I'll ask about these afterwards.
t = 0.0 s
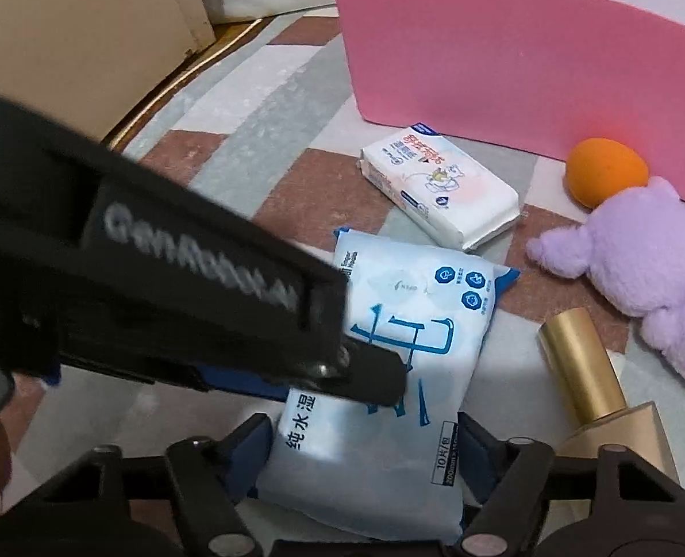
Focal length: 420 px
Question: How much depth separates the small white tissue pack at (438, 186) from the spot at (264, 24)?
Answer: 20.0 centimetres, approximately.

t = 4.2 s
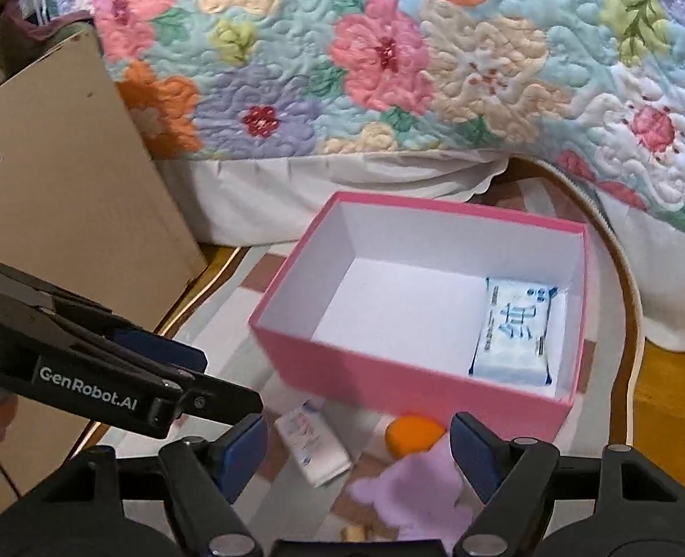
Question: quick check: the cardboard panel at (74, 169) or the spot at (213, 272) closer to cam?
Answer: Should be the cardboard panel at (74, 169).

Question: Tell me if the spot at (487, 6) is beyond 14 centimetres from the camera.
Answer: yep

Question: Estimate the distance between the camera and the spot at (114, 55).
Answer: Looks like 46.5 centimetres.

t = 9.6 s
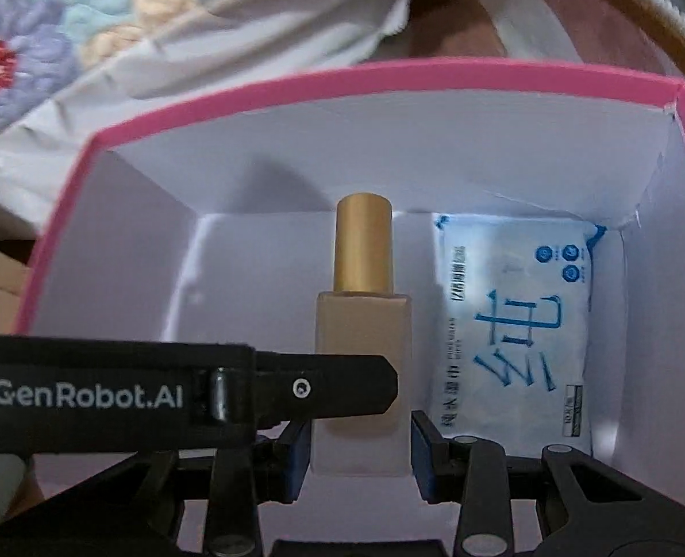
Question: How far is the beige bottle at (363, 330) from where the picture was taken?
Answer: That's 13.7 centimetres.

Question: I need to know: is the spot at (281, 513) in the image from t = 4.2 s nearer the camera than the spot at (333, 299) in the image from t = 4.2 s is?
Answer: yep

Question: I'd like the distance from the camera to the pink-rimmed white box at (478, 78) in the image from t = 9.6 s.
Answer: It's 12.9 centimetres away.

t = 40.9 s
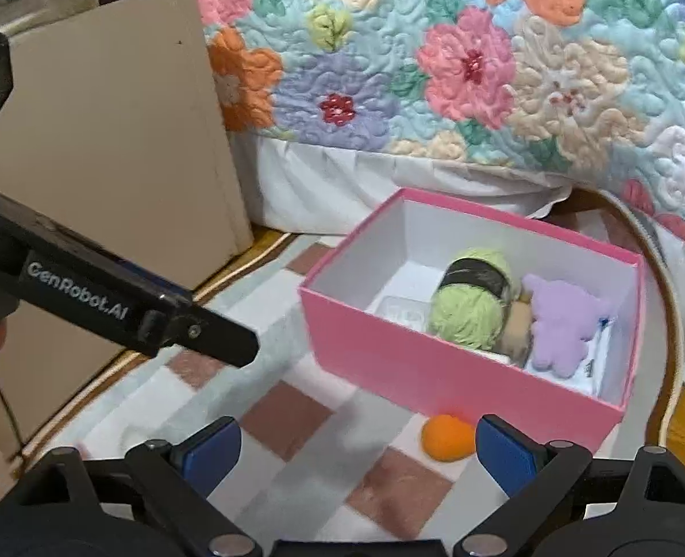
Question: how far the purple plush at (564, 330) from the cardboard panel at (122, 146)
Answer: It's about 49.2 centimetres.

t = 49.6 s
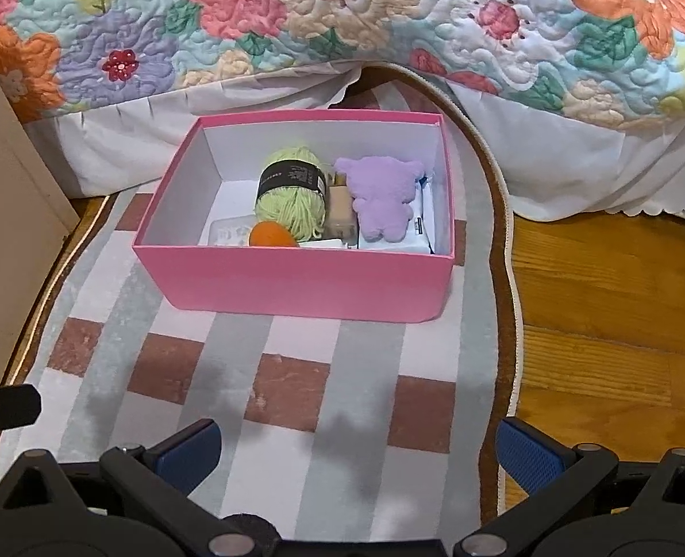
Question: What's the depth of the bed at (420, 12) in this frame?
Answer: I'd estimate 35.0 centimetres.

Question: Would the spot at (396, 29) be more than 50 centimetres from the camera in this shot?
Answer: nope

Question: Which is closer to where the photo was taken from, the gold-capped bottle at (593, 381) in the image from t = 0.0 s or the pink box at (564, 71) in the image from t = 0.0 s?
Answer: the gold-capped bottle

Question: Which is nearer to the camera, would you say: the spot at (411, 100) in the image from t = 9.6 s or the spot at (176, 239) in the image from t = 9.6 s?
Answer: The spot at (411, 100) in the image from t = 9.6 s is closer.

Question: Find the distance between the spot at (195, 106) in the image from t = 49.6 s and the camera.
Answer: 52.0 centimetres.

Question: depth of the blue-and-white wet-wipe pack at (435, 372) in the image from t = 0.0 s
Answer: Looks like 13.8 centimetres.

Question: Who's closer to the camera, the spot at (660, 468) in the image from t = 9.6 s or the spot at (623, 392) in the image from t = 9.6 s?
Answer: Should be the spot at (660, 468) in the image from t = 9.6 s.

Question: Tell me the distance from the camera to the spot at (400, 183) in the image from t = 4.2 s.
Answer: The depth is 55.5 centimetres.

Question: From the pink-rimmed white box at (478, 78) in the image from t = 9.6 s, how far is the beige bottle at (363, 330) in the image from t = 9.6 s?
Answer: Just about 9.4 centimetres.

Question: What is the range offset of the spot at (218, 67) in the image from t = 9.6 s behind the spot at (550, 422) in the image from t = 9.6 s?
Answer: Around 10.2 centimetres deeper.

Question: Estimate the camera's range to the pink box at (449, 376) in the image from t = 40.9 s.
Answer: 31.8 centimetres or so.

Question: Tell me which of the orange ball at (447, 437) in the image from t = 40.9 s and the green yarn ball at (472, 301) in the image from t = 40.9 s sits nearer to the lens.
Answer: The orange ball, by the look of it.

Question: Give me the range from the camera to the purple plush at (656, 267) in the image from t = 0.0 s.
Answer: Estimated at 14.4 centimetres.

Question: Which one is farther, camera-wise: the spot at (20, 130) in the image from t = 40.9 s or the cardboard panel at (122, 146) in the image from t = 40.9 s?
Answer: The cardboard panel at (122, 146) in the image from t = 40.9 s, it's more distant.

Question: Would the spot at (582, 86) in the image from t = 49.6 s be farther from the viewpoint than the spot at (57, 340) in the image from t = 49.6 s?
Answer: nope

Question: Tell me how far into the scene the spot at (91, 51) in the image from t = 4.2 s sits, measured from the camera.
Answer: Somewhere near 36.8 centimetres.

